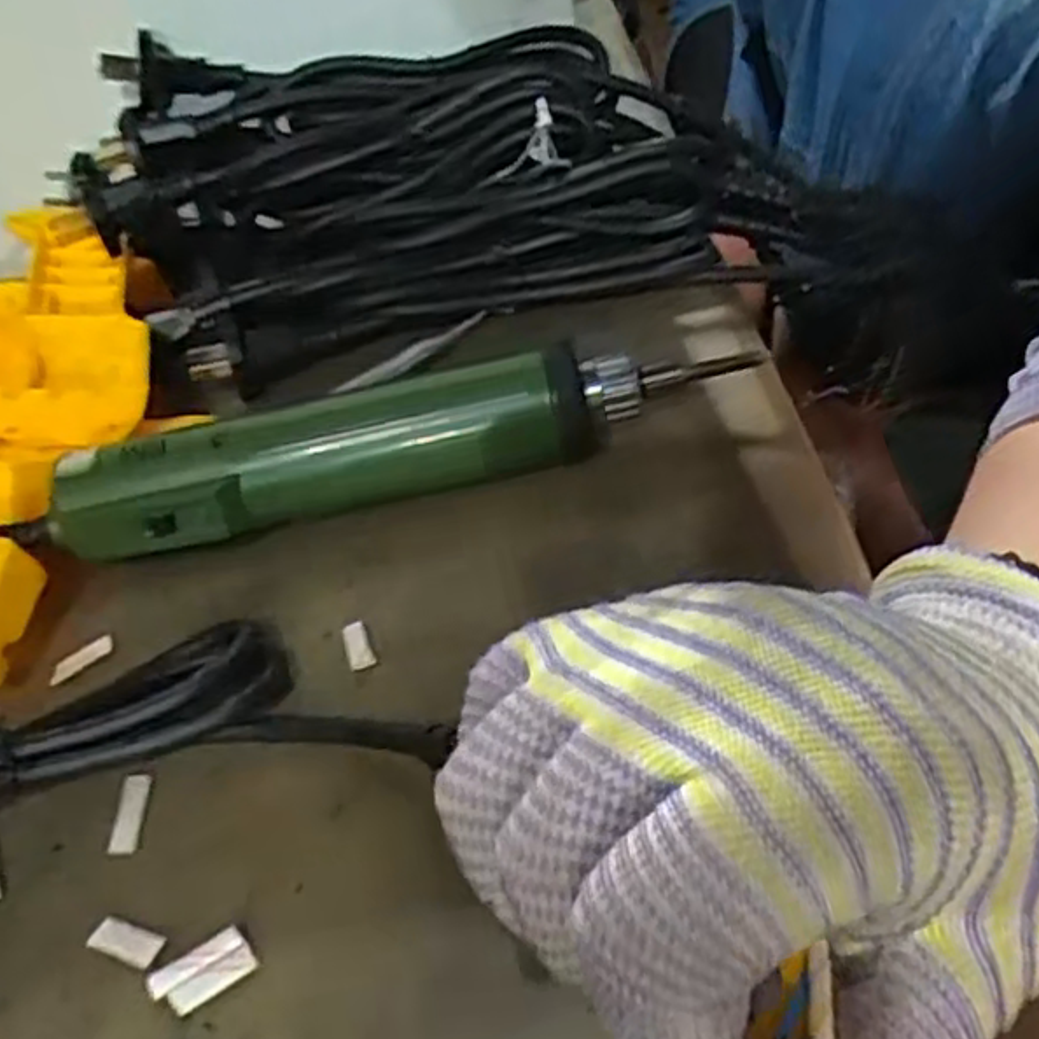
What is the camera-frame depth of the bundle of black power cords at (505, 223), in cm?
45.3
